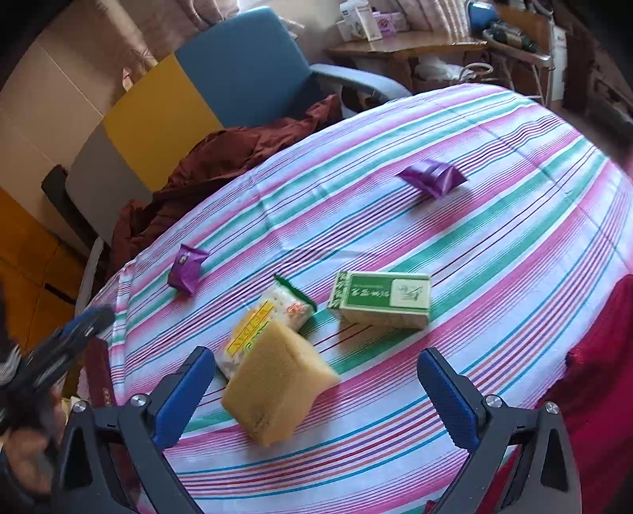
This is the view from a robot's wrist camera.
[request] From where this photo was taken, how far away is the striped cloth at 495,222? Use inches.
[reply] 7.0 inches
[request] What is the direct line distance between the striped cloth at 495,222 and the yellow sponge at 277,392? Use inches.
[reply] 9.1 inches
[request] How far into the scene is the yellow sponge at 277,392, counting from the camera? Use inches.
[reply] 5.3 inches
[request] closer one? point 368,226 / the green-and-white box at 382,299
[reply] the green-and-white box at 382,299
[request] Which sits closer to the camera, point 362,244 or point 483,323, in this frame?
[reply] point 483,323
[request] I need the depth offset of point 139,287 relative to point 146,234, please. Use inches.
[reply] -4.2 inches
